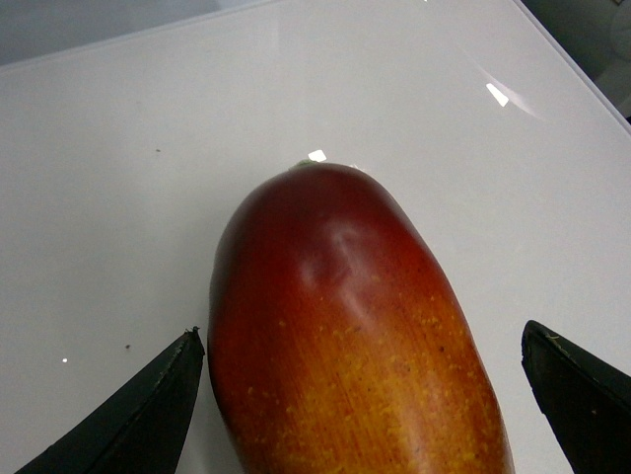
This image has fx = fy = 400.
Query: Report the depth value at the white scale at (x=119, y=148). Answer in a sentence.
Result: In this image, the depth of the white scale at (x=119, y=148) is roughly 15.9 cm.
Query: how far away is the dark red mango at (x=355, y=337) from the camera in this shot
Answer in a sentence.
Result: The camera is separated from the dark red mango at (x=355, y=337) by 7.2 cm.
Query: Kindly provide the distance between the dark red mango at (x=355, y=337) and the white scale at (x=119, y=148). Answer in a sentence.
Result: The real-world distance between the dark red mango at (x=355, y=337) and the white scale at (x=119, y=148) is approximately 13.6 cm.
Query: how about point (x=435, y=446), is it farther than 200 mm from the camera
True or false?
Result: false
